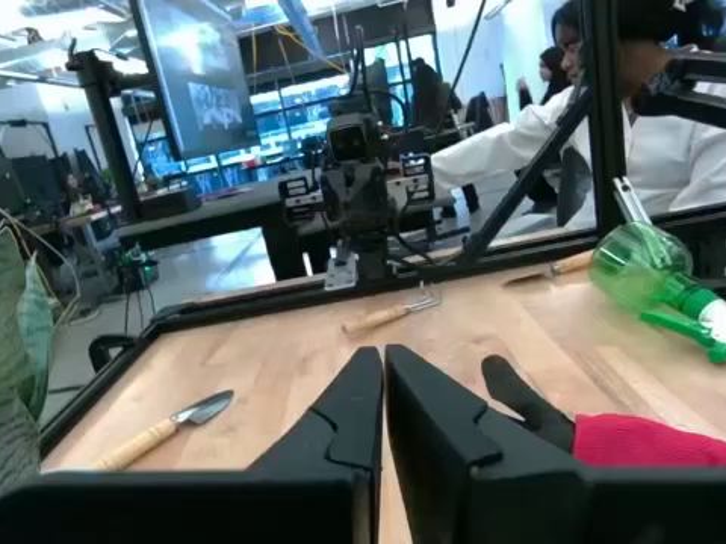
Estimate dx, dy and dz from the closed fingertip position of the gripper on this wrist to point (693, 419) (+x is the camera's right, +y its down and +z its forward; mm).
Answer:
(233, 86, 253)

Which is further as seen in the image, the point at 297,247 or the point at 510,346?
the point at 297,247

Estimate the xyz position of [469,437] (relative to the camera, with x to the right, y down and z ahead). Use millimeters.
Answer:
(14, 22, 65)

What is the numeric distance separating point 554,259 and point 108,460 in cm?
64.5

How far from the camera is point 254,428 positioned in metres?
0.463

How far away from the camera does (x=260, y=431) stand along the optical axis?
1.492 ft

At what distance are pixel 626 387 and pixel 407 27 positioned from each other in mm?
4573

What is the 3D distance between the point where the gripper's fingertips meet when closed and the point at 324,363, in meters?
0.469

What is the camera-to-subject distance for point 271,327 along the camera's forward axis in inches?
28.19

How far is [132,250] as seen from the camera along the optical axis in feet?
3.902

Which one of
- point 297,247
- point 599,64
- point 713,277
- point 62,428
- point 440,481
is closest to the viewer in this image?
point 440,481

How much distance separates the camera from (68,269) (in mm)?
4669

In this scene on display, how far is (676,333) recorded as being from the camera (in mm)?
482

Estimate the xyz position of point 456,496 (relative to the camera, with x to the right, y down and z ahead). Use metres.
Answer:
(0.011, 0.028, 0.061)

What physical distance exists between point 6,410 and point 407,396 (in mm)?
253

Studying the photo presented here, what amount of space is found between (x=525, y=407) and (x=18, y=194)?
212.22 inches

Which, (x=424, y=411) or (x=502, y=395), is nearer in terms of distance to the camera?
(x=424, y=411)

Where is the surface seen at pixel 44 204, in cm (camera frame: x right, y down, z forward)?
(-313.1, -66.2, 459.4)

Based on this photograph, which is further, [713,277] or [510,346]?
[713,277]

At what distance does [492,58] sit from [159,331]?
4.847 meters

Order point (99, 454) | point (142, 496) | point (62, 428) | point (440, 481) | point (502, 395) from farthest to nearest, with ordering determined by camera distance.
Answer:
point (62, 428)
point (99, 454)
point (502, 395)
point (440, 481)
point (142, 496)

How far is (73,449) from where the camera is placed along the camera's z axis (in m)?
0.481

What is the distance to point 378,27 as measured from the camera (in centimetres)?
452.9

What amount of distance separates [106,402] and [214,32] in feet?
3.851

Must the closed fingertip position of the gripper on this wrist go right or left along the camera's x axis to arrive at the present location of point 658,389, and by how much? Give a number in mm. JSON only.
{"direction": "right", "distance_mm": 234}

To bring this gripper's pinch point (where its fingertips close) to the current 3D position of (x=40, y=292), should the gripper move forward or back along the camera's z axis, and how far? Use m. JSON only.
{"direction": "forward", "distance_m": 0.214}

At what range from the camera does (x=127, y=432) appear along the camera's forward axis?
49.5cm
